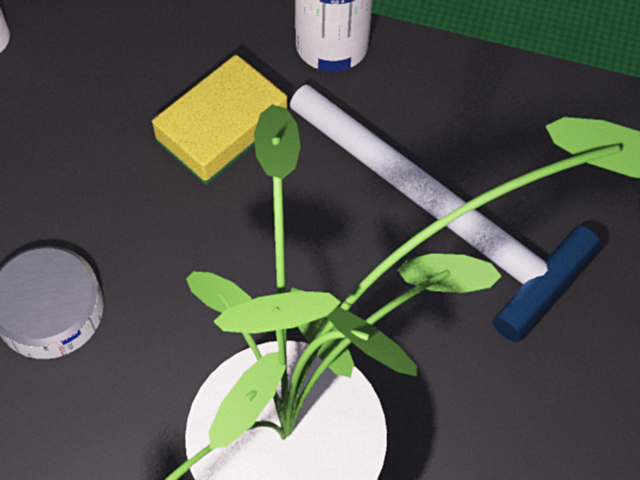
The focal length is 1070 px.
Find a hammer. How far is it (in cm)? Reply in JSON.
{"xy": [468, 227], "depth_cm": 87.2}
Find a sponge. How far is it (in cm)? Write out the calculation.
Pixel: (216, 119)
Edge pixels: (174, 156), (266, 79)
Size in the image = sqrt((266 - 174)**2 + (156 - 79)**2) = 120 px
Physical size ~ 10.3 cm
Distance = focal length * physical size / size in the image = 1070 * 10.3 / 120 = 91.8 cm
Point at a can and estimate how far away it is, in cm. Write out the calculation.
Pixel: (48, 302)
Edge pixels: (51, 246), (51, 357)
Size in the image = 357 - 246 = 111 px
Physical size ~ 8.7 cm
Distance = focal length * physical size / size in the image = 1070 * 8.7 / 111 = 83.9 cm
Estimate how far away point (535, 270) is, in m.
0.852
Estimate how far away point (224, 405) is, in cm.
56.1
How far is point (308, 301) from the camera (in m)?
0.505
